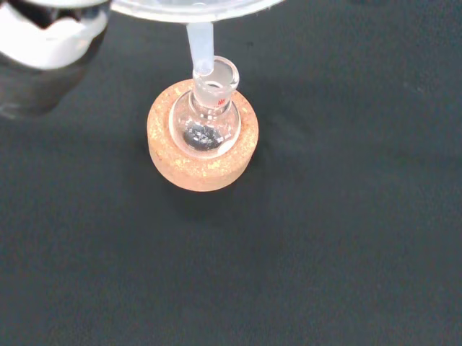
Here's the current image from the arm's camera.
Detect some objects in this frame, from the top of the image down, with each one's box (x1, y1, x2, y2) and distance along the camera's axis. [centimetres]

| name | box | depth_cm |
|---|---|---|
| clear glass flask | [169, 56, 241, 159] | 28.5 |
| cork ring stand | [147, 79, 258, 192] | 29.8 |

